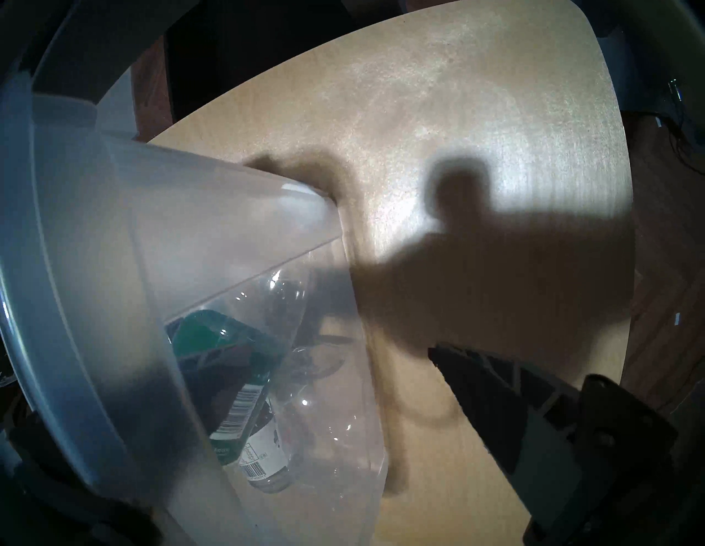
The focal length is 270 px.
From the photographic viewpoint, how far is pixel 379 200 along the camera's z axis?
0.538 feet

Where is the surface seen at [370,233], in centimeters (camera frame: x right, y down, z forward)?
(1.4, -2.5, 17.2)

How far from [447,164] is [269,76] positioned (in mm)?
136

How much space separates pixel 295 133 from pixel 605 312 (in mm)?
222

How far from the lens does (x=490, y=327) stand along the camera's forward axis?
15.9cm

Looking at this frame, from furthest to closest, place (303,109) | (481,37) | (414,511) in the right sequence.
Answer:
(414,511)
(303,109)
(481,37)

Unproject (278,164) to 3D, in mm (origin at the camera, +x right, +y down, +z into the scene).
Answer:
(-49, -75, 183)

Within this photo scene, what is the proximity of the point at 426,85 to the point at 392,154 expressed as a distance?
0.140ft

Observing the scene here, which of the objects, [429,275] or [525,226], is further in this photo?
[429,275]

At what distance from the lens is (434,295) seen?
167 mm

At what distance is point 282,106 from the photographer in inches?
6.74

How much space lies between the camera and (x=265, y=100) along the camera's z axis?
6.87 inches

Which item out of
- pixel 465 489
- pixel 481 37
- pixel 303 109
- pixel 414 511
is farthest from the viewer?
pixel 414 511

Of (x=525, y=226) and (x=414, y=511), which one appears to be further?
(x=414, y=511)

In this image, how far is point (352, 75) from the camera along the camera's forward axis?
150 mm

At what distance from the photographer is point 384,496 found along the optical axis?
0.754 feet

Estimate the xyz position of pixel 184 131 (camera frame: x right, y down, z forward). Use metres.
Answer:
(-0.139, -0.120, 0.207)

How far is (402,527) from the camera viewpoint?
9.25 inches

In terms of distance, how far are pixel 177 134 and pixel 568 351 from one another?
1.103 feet

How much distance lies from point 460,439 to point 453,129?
0.691ft

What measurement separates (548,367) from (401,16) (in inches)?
9.01

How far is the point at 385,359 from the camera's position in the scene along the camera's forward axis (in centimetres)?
19.1

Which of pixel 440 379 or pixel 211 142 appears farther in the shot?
pixel 211 142
